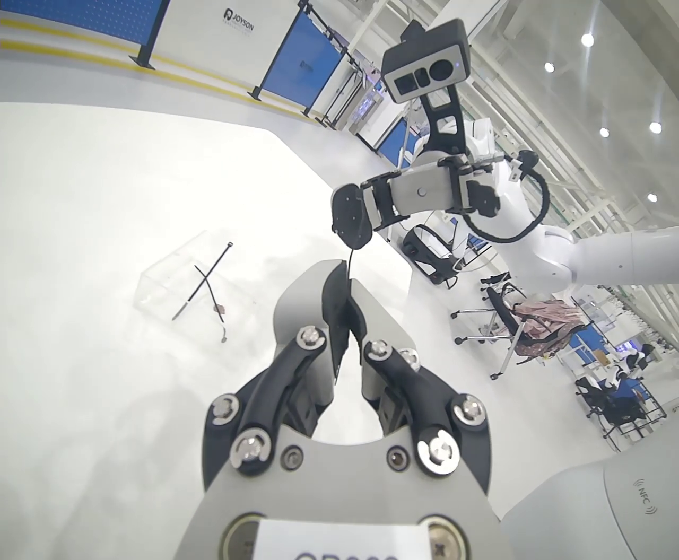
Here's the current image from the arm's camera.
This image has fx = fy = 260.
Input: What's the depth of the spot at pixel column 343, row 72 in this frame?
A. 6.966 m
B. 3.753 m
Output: B
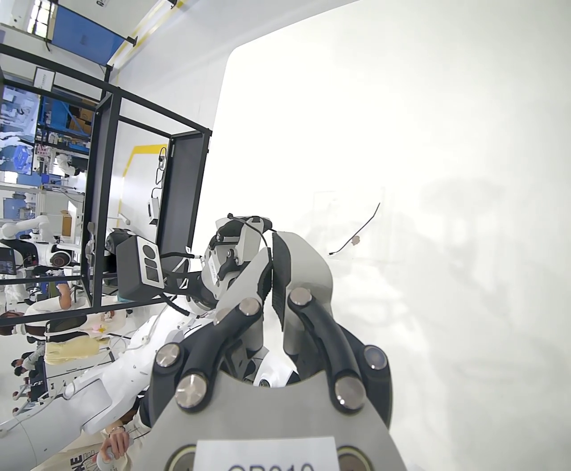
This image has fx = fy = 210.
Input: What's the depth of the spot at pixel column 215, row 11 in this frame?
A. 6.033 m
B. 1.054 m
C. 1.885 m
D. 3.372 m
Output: C
